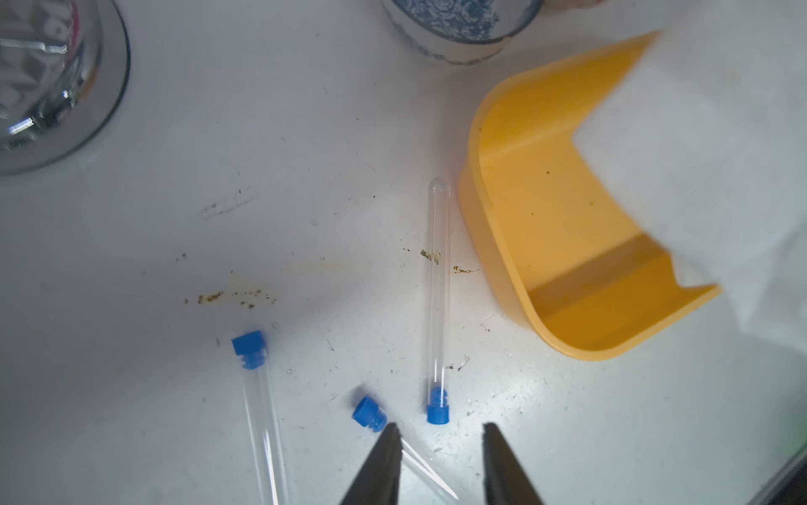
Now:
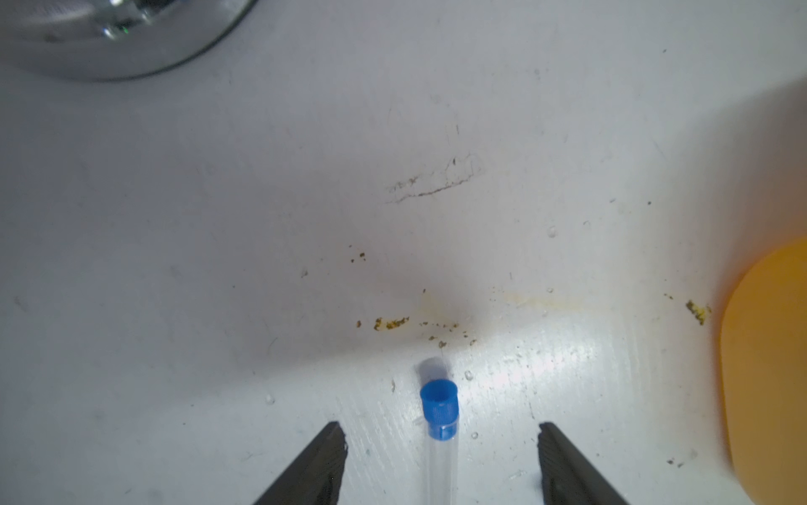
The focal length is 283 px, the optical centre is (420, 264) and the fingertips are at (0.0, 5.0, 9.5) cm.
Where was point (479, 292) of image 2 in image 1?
[272, 266]
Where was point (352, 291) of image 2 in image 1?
[178, 280]
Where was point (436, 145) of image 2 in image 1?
[224, 184]
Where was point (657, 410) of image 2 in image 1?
[426, 329]
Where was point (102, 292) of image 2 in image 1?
out of view
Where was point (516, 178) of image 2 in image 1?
[282, 195]
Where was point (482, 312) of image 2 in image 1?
[276, 279]
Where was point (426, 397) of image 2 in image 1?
[238, 341]
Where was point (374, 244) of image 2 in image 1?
[192, 247]
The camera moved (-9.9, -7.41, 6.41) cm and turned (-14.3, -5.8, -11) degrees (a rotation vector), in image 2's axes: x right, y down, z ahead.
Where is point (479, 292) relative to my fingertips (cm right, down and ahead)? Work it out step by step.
In image 1: (272, 266)
Lens distortion: small
With the camera's turn undone = (272, 266) rotated by (14.3, 5.8, 11) degrees = (311, 170)
Disparity in x = 311 - 479 = -168 px
Pixels from centre = 311 - 420 = -109 px
Depth = (focal length * move right - pixels from centre * move ahead) / disparity = (283 * (-9.9) - (-109) * 6.41) / (-168) = (-2801.7 - (-698.69)) / (-168) = -2103.01 / (-168) = 12.5 cm
Right of the camera = (x - centre x) * depth / focal length = (479 - 420) * 12.5 / 283 = 2.6 cm
Down from the camera = (y - centre y) * depth / focal length = (292 - 264) * 12.5 / 283 = 1.2 cm
Offset = (right, down, depth) - fingertips = (2.6, 1.2, 12.5) - (0.0, 5.0, 9.5) = (2.6, -3.8, 3.0) cm
Between the fingers? no
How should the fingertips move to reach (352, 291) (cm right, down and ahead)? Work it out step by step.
In image 1: (178, 280)
Lens distortion: small
With the camera's turn undone = (178, 280) rotated by (14.3, 5.8, 11) degrees = (224, 168)
Disparity in x = 224 - 352 = -128 px
Pixels from centre = 224 - 420 = -196 px
Depth = (focal length * move right - pixels from centre * move ahead) / disparity = (283 * (-9.9) - (-196) * 6.41) / (-128) = (-2801.7 - (-1256.36)) / (-128) = -1545.34 / (-128) = 12.1 cm
Right of the camera = (x - centre x) * depth / focal length = (352 - 420) * 12.1 / 283 = -2.9 cm
Down from the camera = (y - centre y) * depth / focal length = (291 - 264) * 12.1 / 283 = 1.2 cm
Offset = (right, down, depth) - fingertips = (-2.9, 1.2, 12.1) - (0.0, 5.0, 9.5) = (-2.9, -3.8, 2.6) cm
Between the fingers? no
